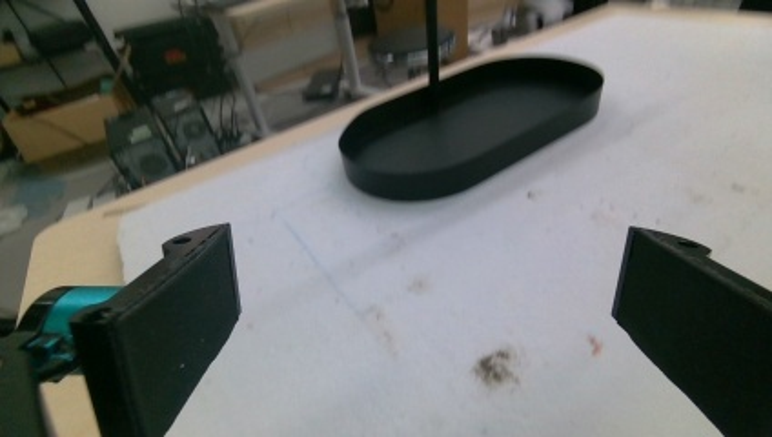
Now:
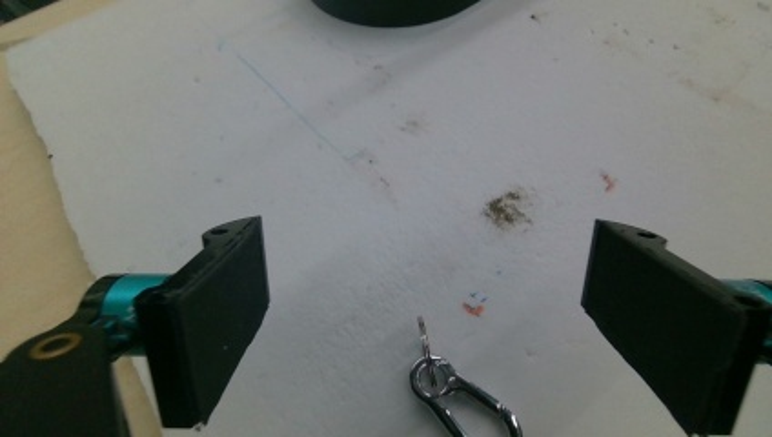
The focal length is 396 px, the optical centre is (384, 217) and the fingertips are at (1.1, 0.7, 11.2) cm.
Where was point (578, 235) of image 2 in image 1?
[563, 398]
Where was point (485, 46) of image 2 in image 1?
[486, 218]
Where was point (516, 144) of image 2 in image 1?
[508, 305]
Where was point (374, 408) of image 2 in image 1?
out of view
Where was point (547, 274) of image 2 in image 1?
[530, 435]
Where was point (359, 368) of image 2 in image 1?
out of view
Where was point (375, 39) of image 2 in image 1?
[396, 211]
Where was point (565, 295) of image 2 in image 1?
out of view
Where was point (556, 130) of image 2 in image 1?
[546, 293]
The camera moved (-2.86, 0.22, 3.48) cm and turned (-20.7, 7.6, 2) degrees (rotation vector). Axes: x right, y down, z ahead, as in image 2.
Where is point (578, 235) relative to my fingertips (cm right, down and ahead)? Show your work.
Match in image 1: (563, 398)
Lens distortion: small
Without the rotation = (563, 398) rotated by (20.7, -7.6, -2) degrees = (494, 235)
Shift in x = 494 - 578 = -84 px
Pixels from centre = 494 - 384 = 110 px
Depth = (focal length * move right - pixels from centre * move ahead) / shift = (396 * (-2.86) - 110 * 3.48) / (-84) = (-1132.56 - 382.8) / (-84) = -1515.36 / (-84) = 18.0 cm
Right of the camera = (x - centre x) * depth / focal length = (578 - 384) * 18.0 / 396 = 8.8 cm
Down from the camera = (y - centre y) * depth / focal length = (235 - 217) * 18.0 / 396 = 0.8 cm
Offset = (right, down, depth) - fingertips = (8.8, 0.8, 18.0) - (1.1, 0.7, 11.2) = (7.7, 0.1, 6.8) cm
Between the fingers? no
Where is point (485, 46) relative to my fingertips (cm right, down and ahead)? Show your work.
Match in image 1: (486, 218)
Lens distortion: small
Without the rotation = (486, 218) rotated by (20.7, -7.6, -2) degrees = (433, 67)
Shift in x = 433 - 485 = -52 px
Pixels from centre = 433 - 384 = 49 px
Depth = (focal length * move right - pixels from centre * move ahead) / shift = (396 * (-2.86) - 49 * 3.48) / (-52) = (-1132.56 - 170.52) / (-52) = -1303.08 / (-52) = 25.1 cm
Right of the camera = (x - centre x) * depth / focal length = (485 - 384) * 25.1 / 396 = 6.4 cm
Down from the camera = (y - centre y) * depth / focal length = (46 - 217) * 25.1 / 396 = -10.8 cm
Offset = (right, down, depth) - fingertips = (6.4, -10.8, 25.1) - (1.1, 0.7, 11.2) = (5.3, -11.5, 13.9) cm
Between the fingers? no
